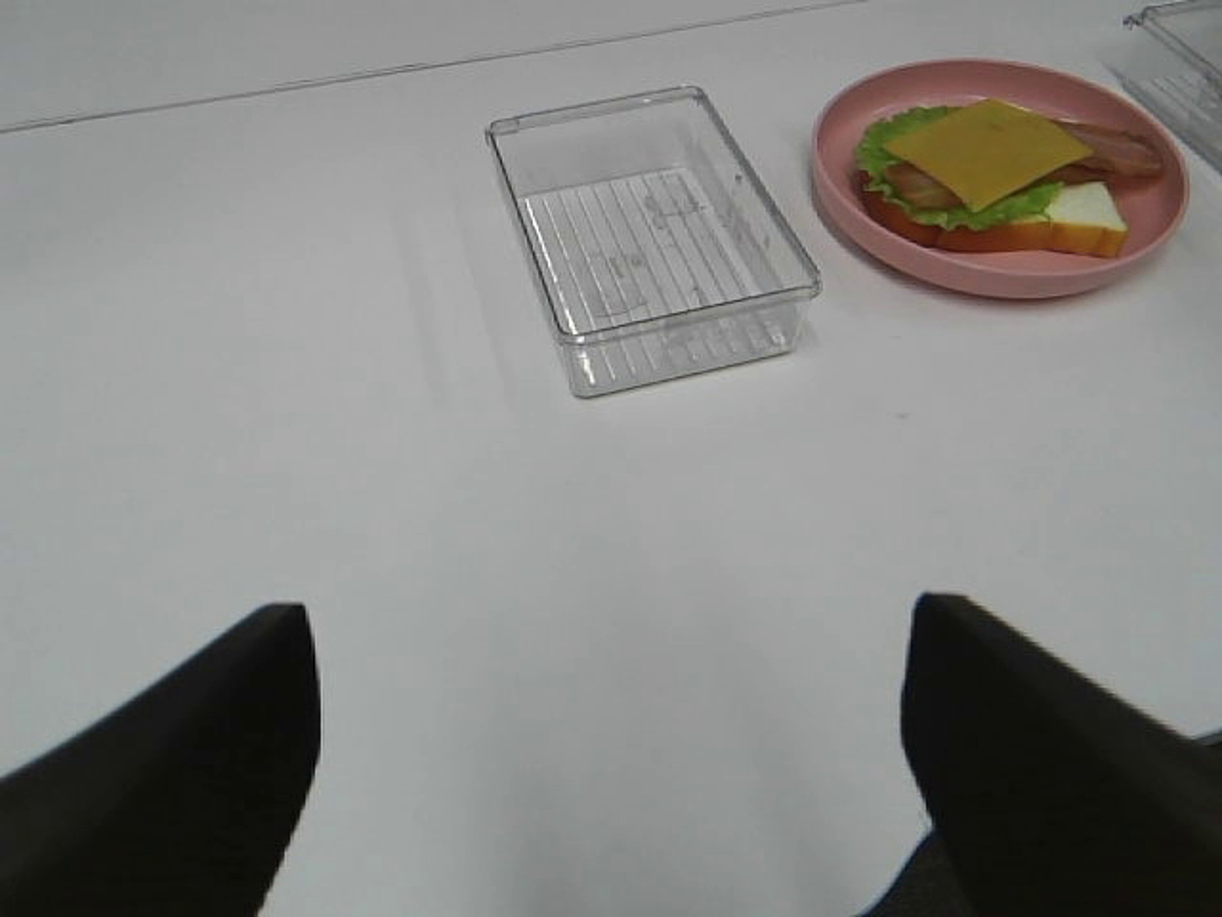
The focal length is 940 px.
Q: How long is the sandwich, as best you can tell (centimetres)? Roughly is fine.
A: ~15 centimeters
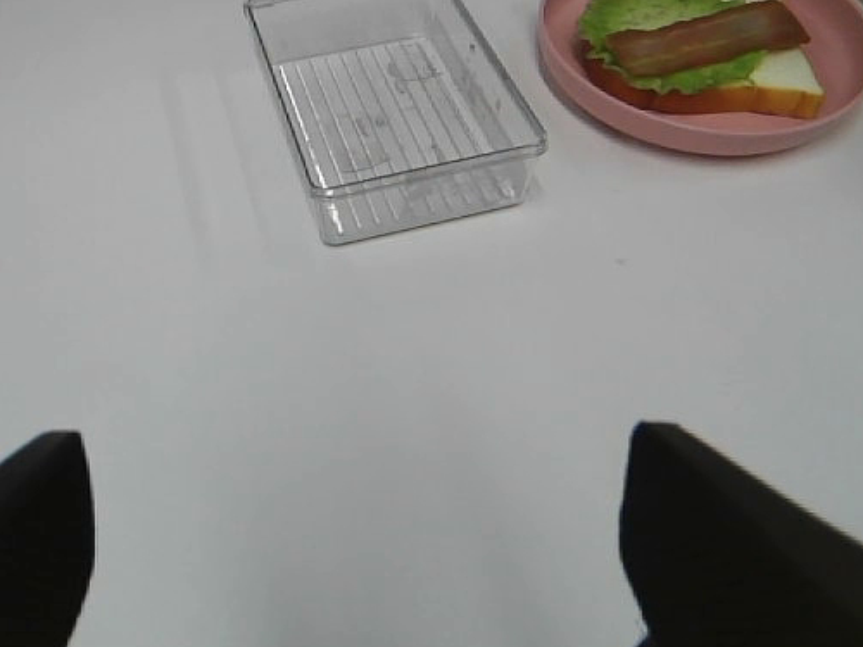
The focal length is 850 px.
Q: How long is the bacon strip, as best you can tell (centimetres)? Roughly is fine.
A: ~12 centimeters
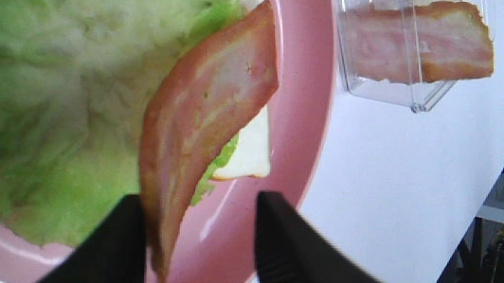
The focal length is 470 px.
Q: How long is the bacon at (457,47), as best you can tell (centimetres)? Roughly is fine.
A: ~8 centimeters
